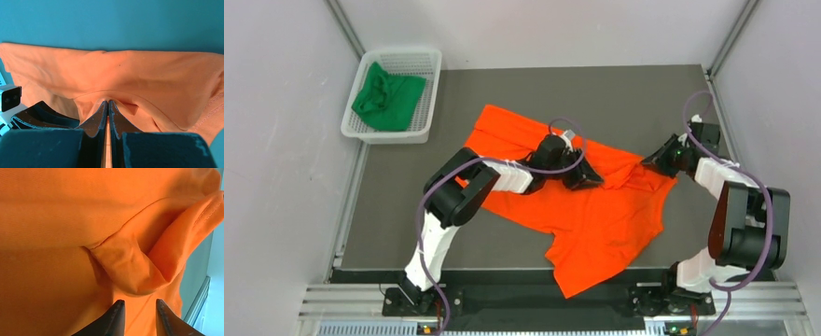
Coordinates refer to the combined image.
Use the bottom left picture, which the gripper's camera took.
Question: How much reach is still needed along the approach axis to get level with the shirt at (136, 270) (millimeters)?
Answer: ~10 mm.

Question: Could you tell me how far to the left or right the shirt at (136, 270) is from the fingers (millimeters)?
Answer: 3 mm left.

